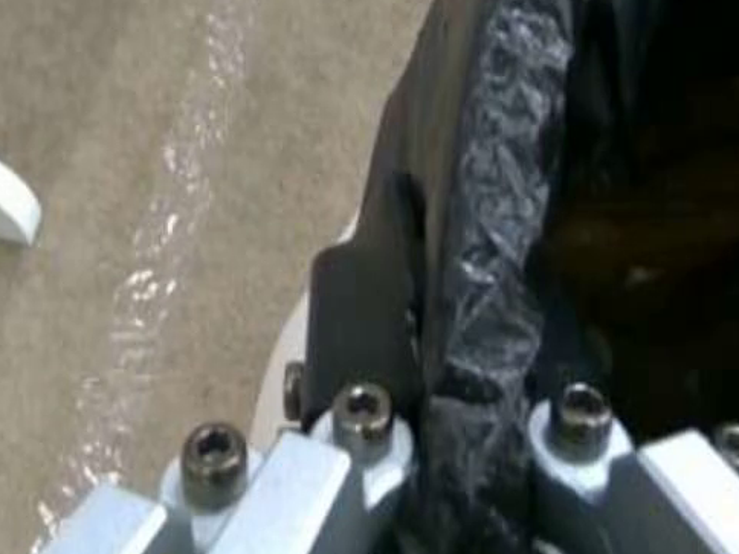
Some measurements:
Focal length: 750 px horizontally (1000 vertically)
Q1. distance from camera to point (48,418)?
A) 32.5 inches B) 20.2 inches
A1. B)

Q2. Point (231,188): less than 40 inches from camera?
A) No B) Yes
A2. B)

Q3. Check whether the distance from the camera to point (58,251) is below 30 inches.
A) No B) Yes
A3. B)

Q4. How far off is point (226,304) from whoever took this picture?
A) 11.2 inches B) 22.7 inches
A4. B)

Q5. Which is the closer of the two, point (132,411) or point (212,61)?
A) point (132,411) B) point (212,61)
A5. A)

